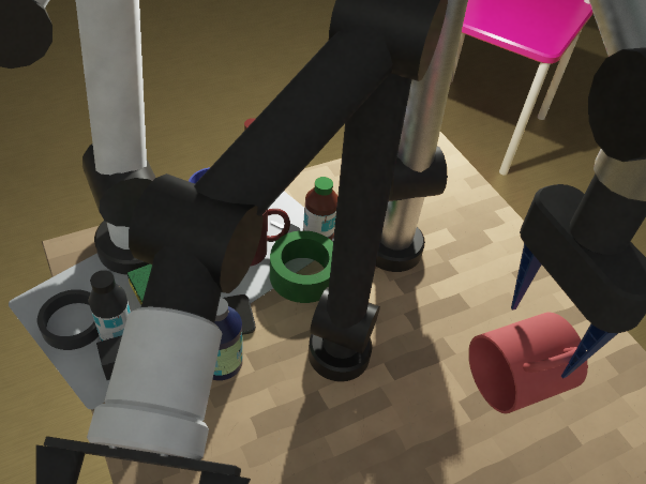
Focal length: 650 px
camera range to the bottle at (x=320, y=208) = 104.1 cm.
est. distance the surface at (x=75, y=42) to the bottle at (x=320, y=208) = 191.5 cm.
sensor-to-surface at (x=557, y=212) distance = 58.3 cm.
